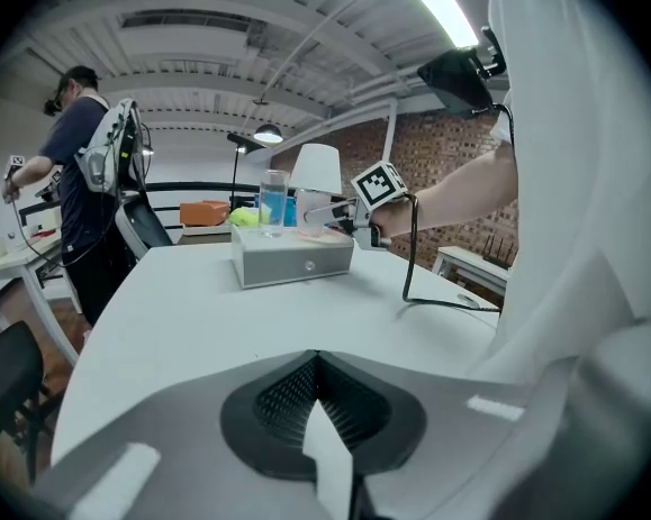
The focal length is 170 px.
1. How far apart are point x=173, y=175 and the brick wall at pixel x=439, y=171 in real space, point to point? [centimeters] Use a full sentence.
The actual distance between point x=173, y=175 and the brick wall at pixel x=439, y=171 is close to 582.2 cm.
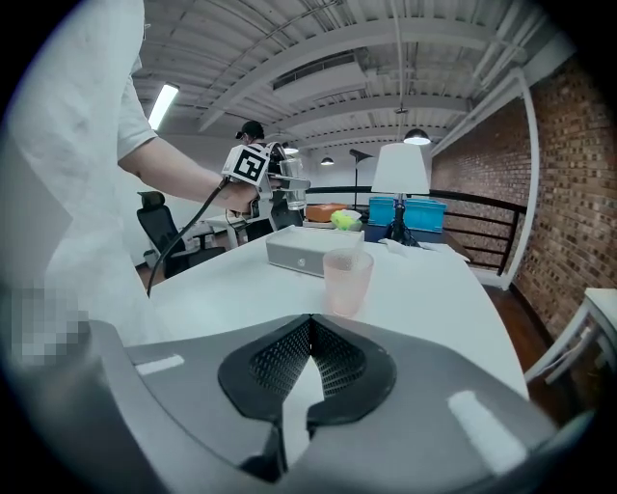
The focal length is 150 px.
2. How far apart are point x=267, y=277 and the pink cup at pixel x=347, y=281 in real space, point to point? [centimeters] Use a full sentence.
The actual distance between point x=267, y=277 and the pink cup at pixel x=347, y=281 is close to 23.0 cm.
